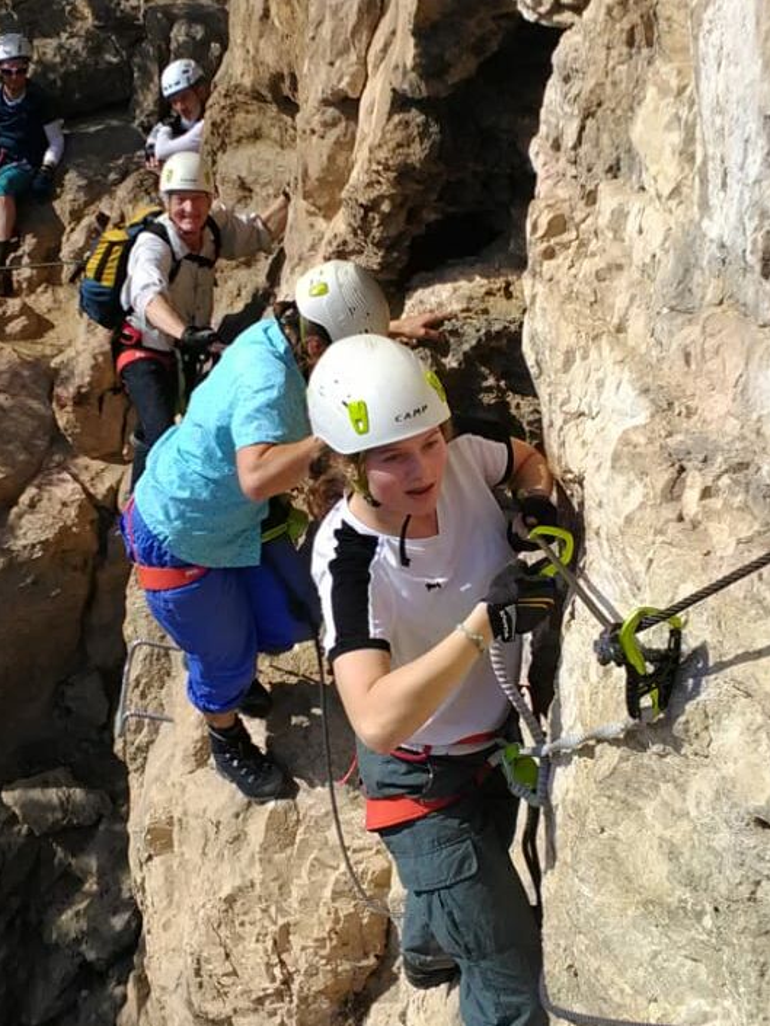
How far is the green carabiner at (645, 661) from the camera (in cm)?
293.6
